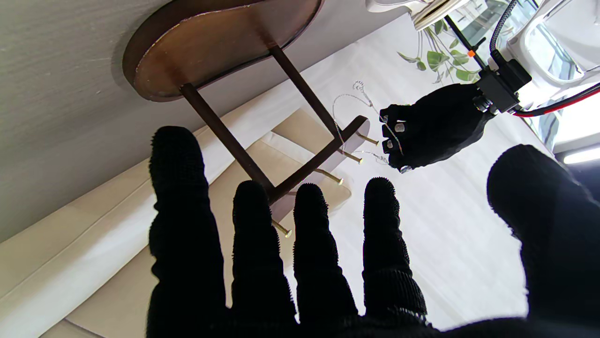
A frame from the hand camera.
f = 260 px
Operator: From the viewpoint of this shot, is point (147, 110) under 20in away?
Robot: Yes
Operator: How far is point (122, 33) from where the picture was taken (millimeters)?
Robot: The depth is 179mm.
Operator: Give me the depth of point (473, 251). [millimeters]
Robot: The depth is 621mm.
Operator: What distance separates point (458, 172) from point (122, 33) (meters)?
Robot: Roughly 0.781m.
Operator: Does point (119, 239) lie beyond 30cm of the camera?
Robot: Yes
